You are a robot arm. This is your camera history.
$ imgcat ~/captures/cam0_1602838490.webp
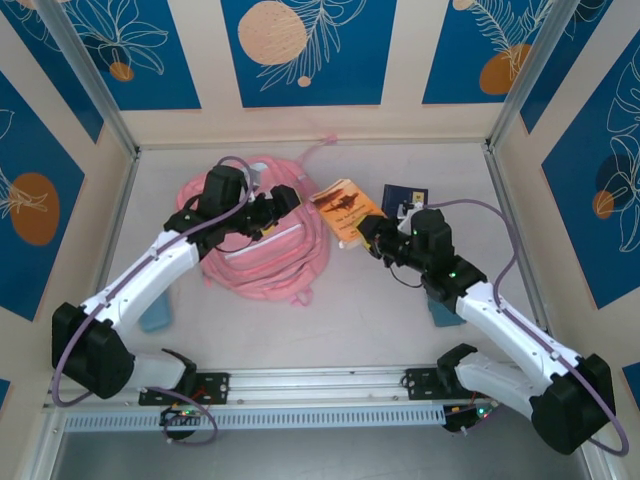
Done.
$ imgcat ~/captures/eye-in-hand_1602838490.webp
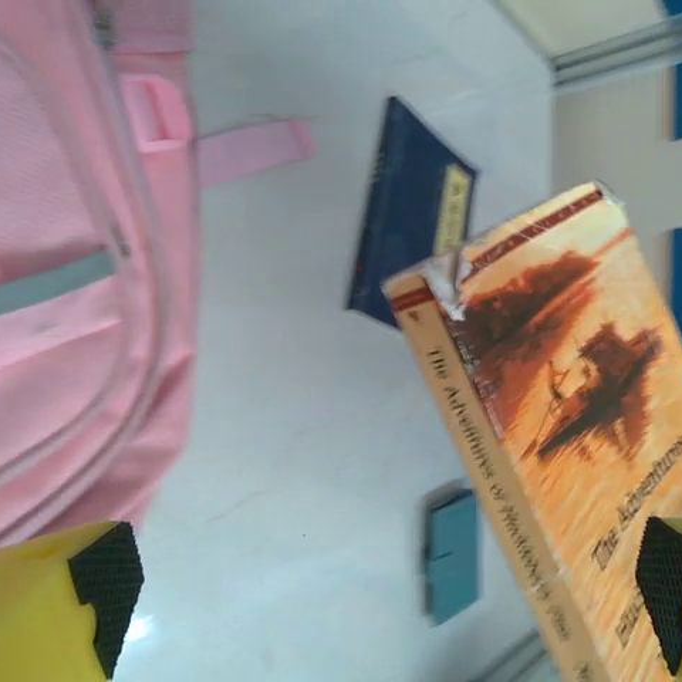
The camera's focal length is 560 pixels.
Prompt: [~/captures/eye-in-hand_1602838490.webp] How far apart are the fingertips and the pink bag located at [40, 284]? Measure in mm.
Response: Measured from the fingertips, the pink bag located at [40, 284] is 160 millimeters away.

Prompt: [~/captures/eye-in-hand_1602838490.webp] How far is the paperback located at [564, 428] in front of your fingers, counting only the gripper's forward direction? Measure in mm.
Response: Measured along the approach axis, the fingertips are short of the paperback located at [564, 428] by 76 millimeters.

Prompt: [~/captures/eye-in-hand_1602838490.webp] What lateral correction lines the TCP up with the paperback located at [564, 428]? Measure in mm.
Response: Centering the tool tip on the paperback located at [564, 428] calls for a sideways translation of 55 millimeters right.

